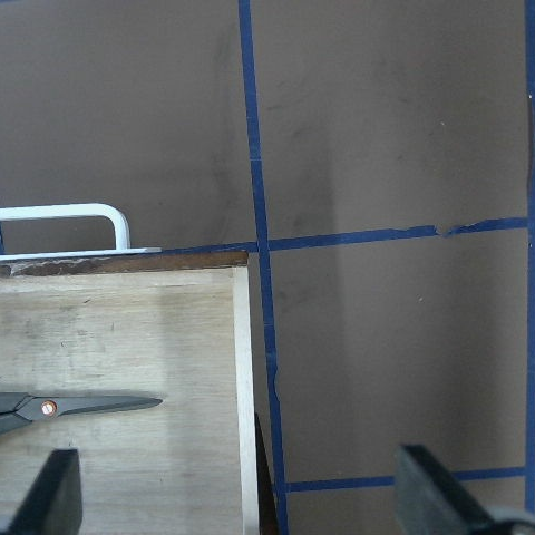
Straight-line range from the fingertips to the dark blade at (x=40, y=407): 25.0cm.
